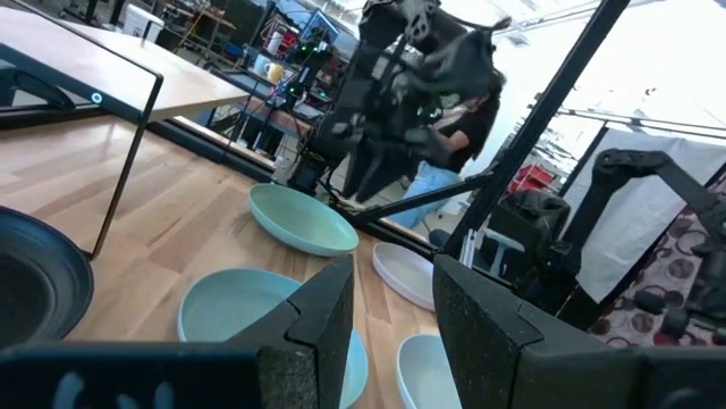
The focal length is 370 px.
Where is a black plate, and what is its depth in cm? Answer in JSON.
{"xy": [47, 274], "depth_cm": 28.0}
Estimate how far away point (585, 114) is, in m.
3.703
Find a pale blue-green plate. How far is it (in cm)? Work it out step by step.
Location: (303, 223)
Edge pixels: (249, 195), (354, 248)
Span in the image = √((354 − 249)² + (248 − 195)²) = 118 px
Physical span ≈ 19.3 cm
Depth = focal length × physical span ÷ span in the image = 370 × 19.3 ÷ 118 = 60.5 cm
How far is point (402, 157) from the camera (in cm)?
44.1
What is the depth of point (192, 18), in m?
3.932
